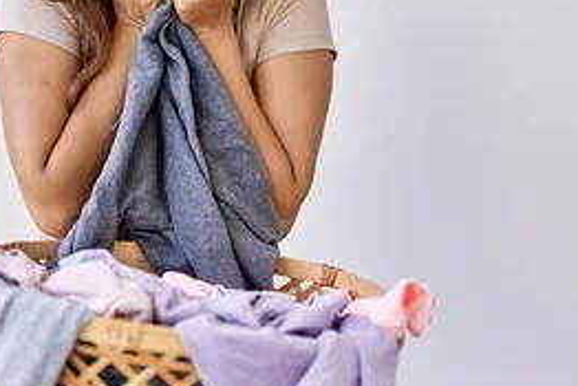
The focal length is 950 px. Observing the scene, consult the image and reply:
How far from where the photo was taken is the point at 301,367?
653 mm

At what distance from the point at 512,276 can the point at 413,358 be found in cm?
23

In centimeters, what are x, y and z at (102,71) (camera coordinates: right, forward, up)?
(-19, 95, 12)

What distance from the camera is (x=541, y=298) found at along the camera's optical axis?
175 centimetres

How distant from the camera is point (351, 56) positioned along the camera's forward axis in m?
1.68

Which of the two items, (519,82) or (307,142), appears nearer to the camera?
(307,142)

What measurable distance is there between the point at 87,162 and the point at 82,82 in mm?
82

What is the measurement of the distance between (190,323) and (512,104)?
1.19 meters

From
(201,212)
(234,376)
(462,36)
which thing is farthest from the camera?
(462,36)

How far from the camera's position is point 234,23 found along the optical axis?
1.01m

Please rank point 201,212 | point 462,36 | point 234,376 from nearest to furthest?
point 234,376 → point 201,212 → point 462,36

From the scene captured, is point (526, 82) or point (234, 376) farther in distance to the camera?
point (526, 82)

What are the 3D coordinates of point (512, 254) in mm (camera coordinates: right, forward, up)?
(395, 1736, -109)

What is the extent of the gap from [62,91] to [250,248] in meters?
0.24

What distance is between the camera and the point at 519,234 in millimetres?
1734

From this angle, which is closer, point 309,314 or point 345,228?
point 309,314

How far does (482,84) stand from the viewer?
5.56 ft

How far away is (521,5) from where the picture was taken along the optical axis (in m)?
1.69

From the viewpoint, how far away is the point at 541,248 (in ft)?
5.72

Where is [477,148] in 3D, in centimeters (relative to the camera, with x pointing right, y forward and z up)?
(33, 171, 8)

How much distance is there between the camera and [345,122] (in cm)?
170

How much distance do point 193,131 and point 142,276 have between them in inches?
8.5

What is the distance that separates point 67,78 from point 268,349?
0.43 metres
